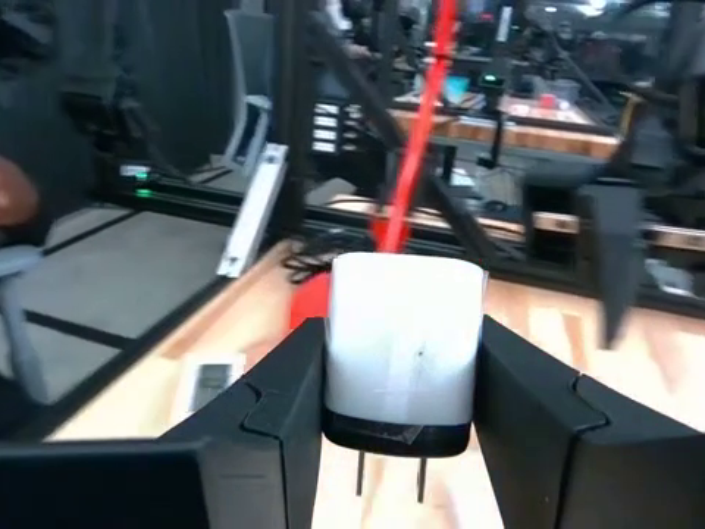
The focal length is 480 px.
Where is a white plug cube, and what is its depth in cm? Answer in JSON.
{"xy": [404, 353], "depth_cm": 9.1}
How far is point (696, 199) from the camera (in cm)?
21.6
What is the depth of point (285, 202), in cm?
52.7
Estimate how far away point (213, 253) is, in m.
0.507
